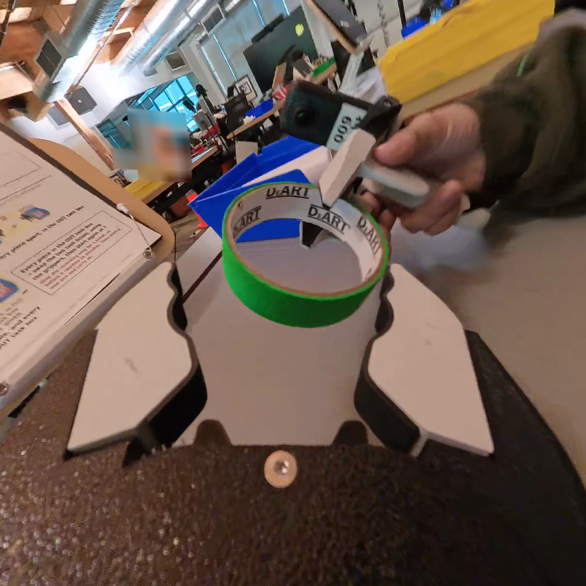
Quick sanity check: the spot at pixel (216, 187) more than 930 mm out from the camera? No
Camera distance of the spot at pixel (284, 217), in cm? 17.3 cm
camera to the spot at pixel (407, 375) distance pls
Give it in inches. 2.9 in
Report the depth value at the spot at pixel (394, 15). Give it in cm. 351.6 cm
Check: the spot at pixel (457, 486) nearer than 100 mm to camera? Yes
